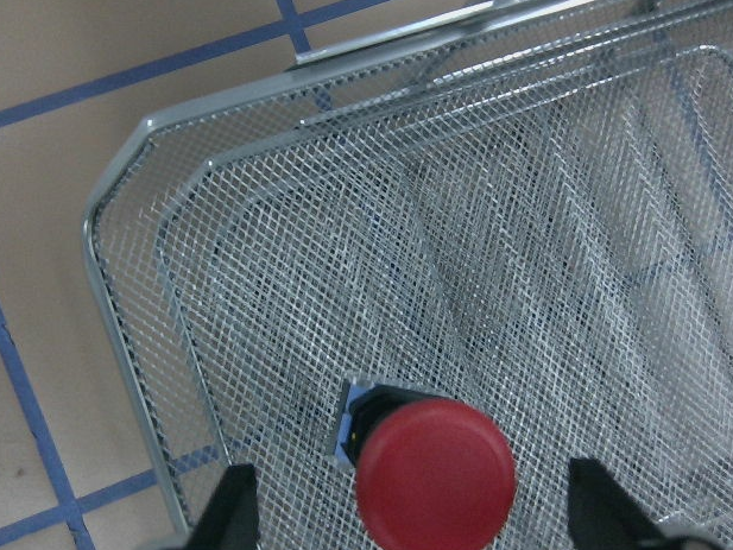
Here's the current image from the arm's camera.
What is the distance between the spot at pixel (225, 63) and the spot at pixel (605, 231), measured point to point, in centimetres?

roughly 26.3 cm

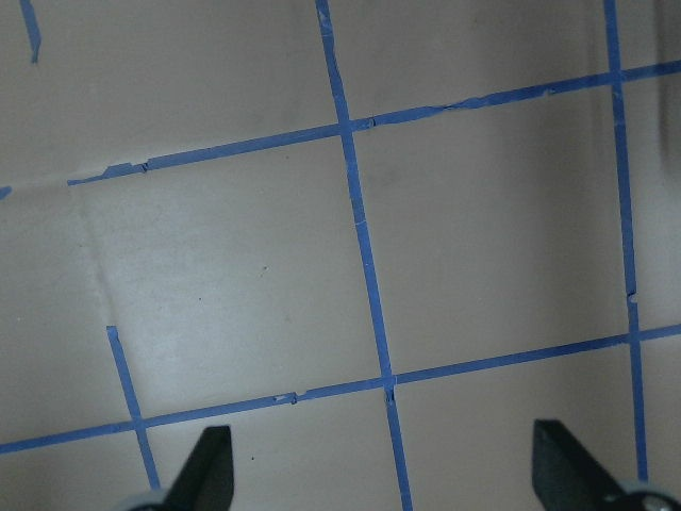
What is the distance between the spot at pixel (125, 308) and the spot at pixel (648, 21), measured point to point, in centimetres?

roughly 52.3 cm

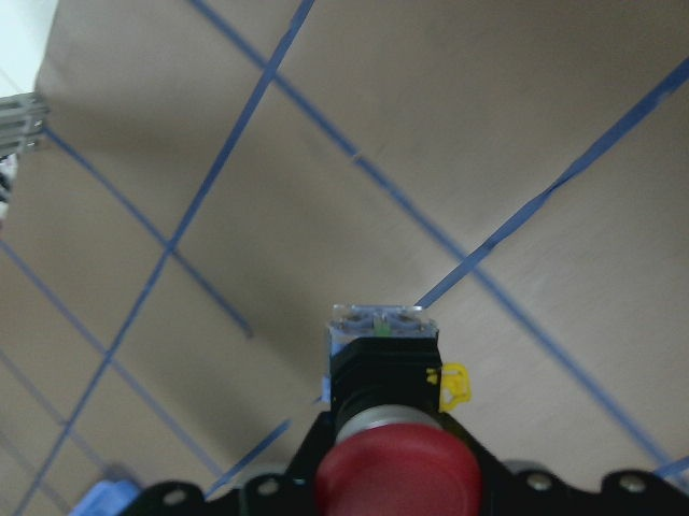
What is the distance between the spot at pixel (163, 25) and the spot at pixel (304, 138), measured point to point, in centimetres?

roughly 16.1 cm

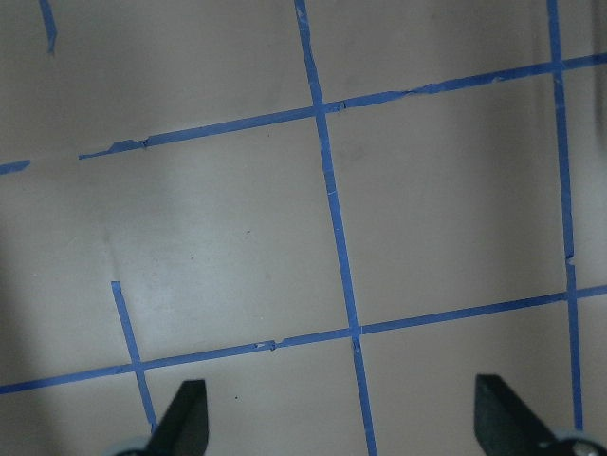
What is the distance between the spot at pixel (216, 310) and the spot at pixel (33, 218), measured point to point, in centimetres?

roughly 21.4 cm

